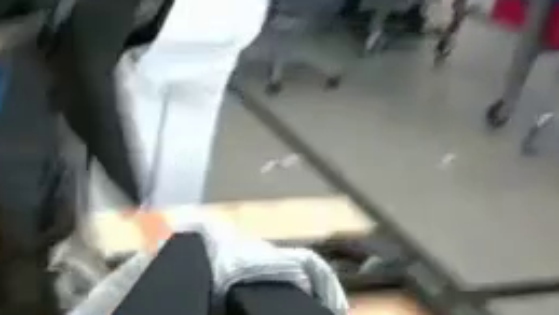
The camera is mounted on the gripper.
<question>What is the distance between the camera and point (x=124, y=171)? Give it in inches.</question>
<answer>9.3 in</answer>
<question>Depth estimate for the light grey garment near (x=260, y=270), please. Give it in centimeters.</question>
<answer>9.3 cm</answer>
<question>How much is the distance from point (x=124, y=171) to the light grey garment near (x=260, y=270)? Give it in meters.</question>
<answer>0.153 m</answer>
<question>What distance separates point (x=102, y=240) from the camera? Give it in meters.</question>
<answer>0.674 m</answer>
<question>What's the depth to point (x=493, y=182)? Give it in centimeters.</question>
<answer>284.1 cm</answer>
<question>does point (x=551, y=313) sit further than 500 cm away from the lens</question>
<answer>nope</answer>
